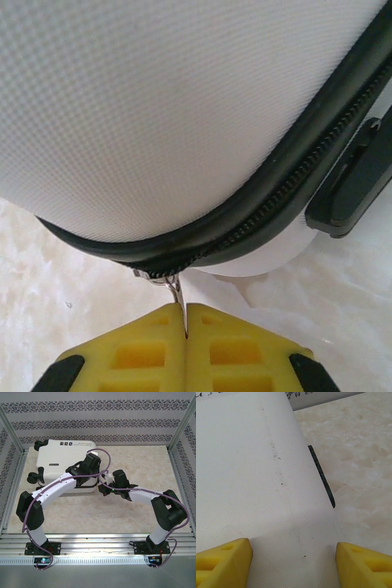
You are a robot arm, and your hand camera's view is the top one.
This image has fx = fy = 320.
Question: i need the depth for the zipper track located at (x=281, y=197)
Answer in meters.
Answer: 0.081 m

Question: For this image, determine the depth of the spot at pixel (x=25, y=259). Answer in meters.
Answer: 0.267 m

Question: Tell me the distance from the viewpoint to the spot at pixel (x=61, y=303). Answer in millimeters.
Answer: 233 mm

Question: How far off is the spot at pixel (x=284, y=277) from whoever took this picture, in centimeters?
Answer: 18.1 cm

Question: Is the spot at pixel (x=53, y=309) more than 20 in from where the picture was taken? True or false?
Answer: false

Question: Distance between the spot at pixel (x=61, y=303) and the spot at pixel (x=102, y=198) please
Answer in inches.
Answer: 8.0 in

